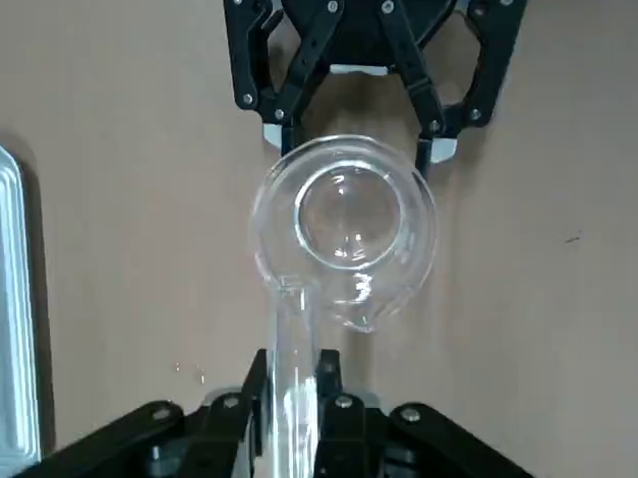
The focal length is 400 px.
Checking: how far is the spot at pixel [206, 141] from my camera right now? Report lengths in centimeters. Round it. Around 26 centimeters.
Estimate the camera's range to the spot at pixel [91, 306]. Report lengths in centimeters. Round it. Around 28 centimeters.
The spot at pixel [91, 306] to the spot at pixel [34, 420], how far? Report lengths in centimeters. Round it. Around 10 centimeters.
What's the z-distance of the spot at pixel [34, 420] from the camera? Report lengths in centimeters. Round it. Around 29 centimeters.
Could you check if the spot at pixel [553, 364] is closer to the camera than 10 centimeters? No.
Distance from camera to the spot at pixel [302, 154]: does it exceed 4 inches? Yes.
